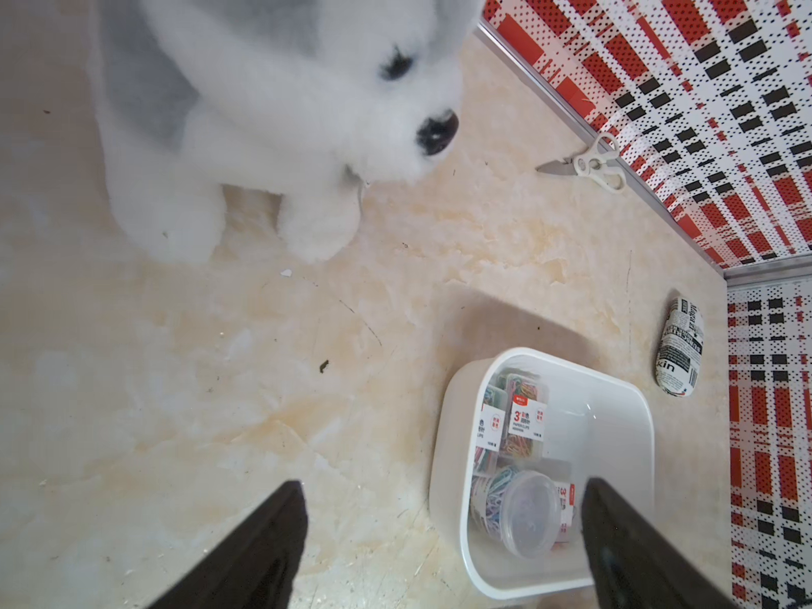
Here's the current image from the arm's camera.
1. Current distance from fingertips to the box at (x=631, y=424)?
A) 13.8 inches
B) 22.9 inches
A)
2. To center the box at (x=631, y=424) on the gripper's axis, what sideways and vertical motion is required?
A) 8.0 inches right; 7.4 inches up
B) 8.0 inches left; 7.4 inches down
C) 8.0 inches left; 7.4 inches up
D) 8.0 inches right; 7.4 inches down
D)
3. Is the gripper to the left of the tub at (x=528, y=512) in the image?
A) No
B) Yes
B)
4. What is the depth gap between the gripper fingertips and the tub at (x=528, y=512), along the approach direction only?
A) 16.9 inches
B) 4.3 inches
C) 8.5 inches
B)
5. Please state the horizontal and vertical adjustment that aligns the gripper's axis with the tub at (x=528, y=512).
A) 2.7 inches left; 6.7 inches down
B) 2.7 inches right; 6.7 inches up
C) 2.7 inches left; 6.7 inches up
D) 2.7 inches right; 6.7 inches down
D)
